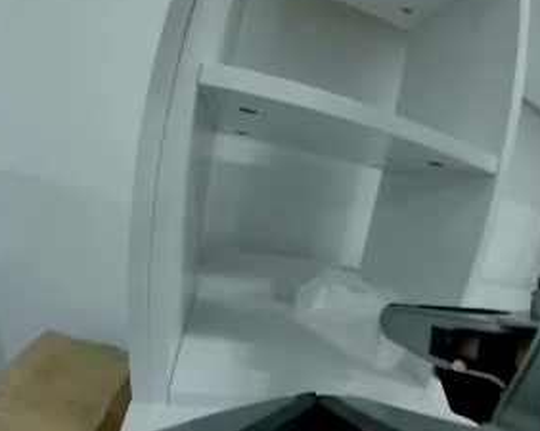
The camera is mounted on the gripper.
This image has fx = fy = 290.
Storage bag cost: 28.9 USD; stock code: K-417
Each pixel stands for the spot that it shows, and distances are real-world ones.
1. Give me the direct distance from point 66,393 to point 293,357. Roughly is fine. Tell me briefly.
They're about 11 inches apart.
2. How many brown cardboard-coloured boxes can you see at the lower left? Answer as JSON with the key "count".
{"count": 1}
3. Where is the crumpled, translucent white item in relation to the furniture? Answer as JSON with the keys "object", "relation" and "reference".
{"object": "crumpled translucent white item", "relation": "in", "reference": "lower compartment of the white shelving unit"}
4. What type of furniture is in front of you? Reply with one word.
Shelf
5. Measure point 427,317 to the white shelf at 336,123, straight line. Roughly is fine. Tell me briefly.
Estimated: 6 inches.
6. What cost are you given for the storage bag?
28.9 USD
